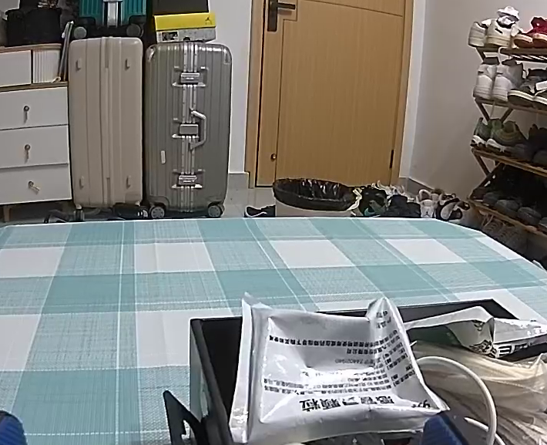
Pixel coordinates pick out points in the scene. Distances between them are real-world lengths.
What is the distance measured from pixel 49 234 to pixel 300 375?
0.421 metres

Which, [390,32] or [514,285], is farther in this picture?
[390,32]

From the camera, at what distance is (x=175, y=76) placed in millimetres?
1765

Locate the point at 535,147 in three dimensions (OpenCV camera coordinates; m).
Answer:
(0.963, -0.294, 1.534)

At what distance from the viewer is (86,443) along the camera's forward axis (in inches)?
8.32

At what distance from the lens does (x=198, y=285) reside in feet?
1.326

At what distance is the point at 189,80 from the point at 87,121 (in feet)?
1.418

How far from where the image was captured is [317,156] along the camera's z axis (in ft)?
8.533

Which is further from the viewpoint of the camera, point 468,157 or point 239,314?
point 468,157

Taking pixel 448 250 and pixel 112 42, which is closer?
pixel 448 250

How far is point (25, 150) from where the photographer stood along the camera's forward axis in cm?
169.3

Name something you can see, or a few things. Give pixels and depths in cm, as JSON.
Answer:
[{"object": "table", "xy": [73, 350], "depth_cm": 28.9}, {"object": "pouch", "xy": [326, 379], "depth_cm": 17.1}]

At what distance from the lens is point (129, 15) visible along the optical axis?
1698mm

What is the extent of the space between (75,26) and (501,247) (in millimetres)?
1722

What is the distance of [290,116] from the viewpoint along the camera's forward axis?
2476 mm

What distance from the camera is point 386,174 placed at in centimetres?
276.3

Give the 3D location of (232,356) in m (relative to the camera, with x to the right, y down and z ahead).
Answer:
(-0.019, 0.062, 0.212)

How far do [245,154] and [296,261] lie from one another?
2047mm
